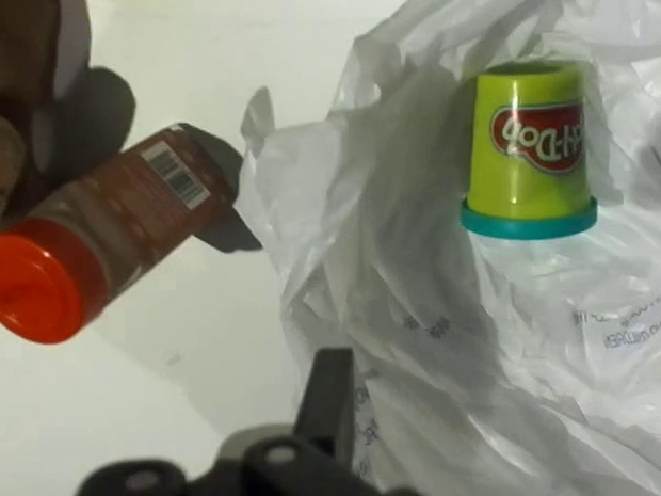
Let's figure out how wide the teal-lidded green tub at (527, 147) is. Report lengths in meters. 0.039
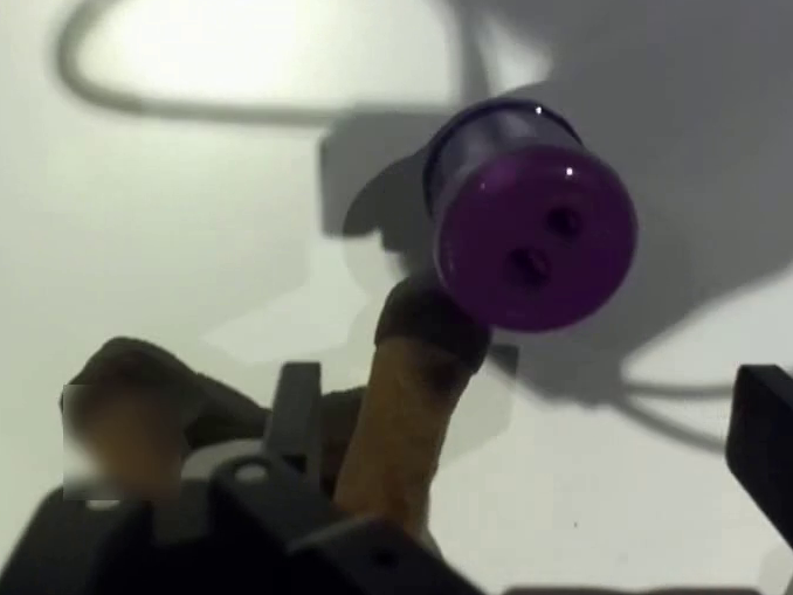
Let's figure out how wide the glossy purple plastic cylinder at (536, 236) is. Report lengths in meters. 0.042
